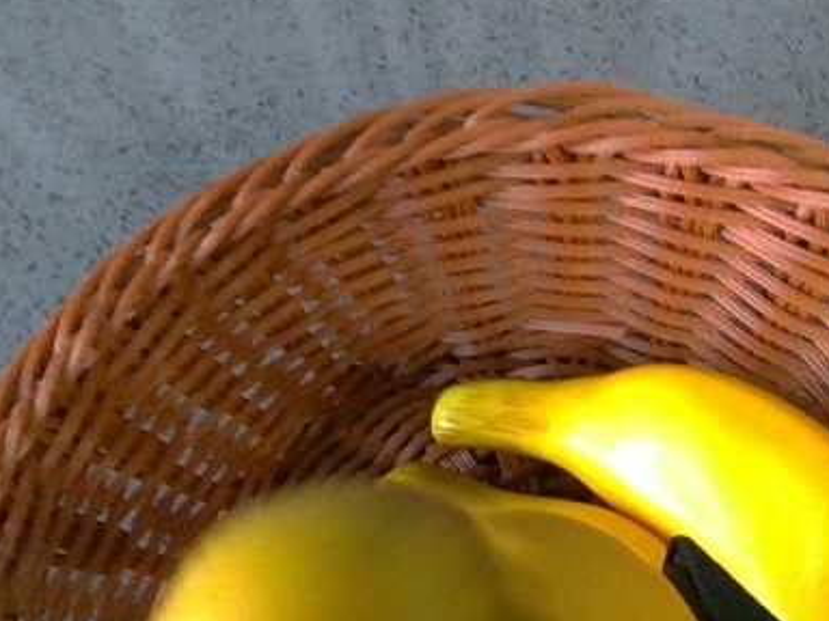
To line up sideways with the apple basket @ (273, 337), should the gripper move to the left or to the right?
left
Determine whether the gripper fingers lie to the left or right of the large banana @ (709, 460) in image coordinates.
left
